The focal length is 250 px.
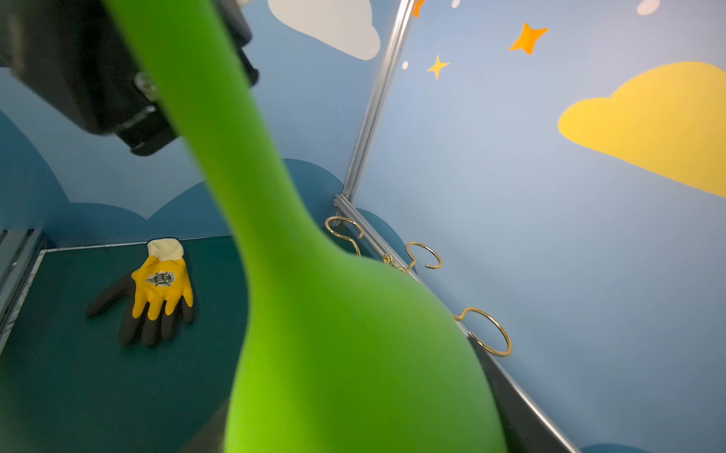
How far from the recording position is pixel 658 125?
35.9cm

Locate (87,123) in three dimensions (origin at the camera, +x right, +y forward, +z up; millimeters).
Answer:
(-95, 87, 27)

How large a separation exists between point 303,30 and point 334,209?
20.15 inches

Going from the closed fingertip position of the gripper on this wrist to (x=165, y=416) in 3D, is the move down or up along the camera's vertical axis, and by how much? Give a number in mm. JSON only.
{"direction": "down", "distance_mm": 222}

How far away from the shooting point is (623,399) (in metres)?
0.395

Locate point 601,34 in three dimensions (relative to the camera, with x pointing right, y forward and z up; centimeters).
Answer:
(37.5, 40.2, 25.5)

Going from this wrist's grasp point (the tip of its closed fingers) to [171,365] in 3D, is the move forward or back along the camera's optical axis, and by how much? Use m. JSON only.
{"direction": "forward", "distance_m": 0.310}

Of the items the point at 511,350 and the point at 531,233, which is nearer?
the point at 531,233

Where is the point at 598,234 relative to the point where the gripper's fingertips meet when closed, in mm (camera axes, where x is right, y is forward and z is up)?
(379, 318, 8)

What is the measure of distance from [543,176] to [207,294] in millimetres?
696

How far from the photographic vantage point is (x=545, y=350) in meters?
0.474

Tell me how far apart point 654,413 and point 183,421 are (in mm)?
672

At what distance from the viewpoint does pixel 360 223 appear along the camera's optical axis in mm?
834

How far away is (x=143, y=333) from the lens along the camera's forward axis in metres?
0.413

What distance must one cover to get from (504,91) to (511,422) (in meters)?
0.587

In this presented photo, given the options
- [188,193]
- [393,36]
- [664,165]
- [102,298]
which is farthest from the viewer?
[393,36]

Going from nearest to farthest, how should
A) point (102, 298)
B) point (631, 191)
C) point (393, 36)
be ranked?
point (631, 191)
point (102, 298)
point (393, 36)

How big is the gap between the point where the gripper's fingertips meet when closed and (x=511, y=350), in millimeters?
565

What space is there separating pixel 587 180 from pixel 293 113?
2.140 ft

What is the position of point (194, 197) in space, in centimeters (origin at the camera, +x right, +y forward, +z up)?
(-44.3, 66.0, 2.2)

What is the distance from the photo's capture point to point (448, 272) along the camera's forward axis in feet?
2.073

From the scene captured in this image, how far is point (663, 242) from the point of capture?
14.09 inches

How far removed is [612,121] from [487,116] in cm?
20.3

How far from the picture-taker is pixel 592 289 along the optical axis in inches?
16.52

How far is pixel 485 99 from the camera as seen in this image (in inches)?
21.64

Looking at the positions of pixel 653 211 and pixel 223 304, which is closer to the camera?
pixel 653 211

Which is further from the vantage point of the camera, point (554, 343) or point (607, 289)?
point (554, 343)
